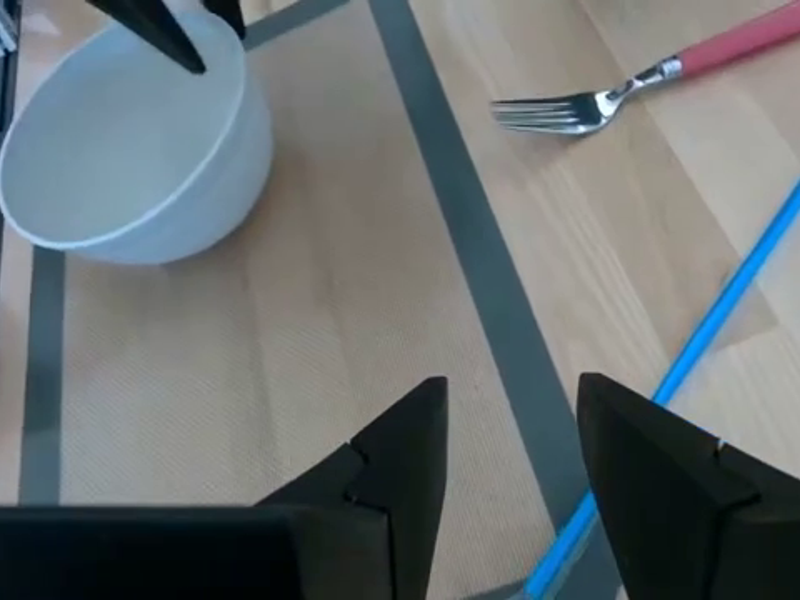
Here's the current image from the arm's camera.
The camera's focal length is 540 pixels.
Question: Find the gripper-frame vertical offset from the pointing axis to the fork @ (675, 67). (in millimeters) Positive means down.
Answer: -72

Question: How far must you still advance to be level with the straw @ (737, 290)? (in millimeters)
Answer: 126

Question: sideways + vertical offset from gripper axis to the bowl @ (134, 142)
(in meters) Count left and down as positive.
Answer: (0.218, -0.032)

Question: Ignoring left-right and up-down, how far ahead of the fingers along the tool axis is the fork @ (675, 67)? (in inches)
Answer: 8.1

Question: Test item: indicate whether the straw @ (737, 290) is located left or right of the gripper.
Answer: right

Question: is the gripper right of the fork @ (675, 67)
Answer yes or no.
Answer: no

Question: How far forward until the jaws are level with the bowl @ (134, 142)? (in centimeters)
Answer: 26.1

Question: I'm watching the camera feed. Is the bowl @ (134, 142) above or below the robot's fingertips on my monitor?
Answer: above

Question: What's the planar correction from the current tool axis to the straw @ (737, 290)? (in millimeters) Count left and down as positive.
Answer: (-111, 22)

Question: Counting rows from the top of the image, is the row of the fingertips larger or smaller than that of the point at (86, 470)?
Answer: smaller

